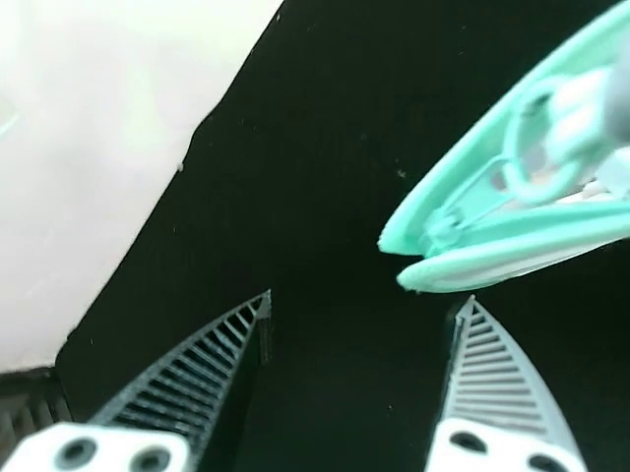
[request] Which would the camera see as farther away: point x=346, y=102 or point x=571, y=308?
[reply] Between point x=571, y=308 and point x=346, y=102, the one that lies farther from the camera is point x=346, y=102.
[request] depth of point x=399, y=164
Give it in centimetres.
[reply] The distance from the camera to point x=399, y=164 is 32 centimetres.
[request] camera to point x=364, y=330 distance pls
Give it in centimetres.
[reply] In camera coordinates, point x=364, y=330 has a depth of 34 centimetres.
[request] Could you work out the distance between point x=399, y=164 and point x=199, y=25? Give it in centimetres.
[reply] Point x=199, y=25 lies at a distance from point x=399, y=164 of about 21 centimetres.
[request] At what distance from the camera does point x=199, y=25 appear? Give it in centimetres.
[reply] Point x=199, y=25 has a depth from the camera of 39 centimetres.
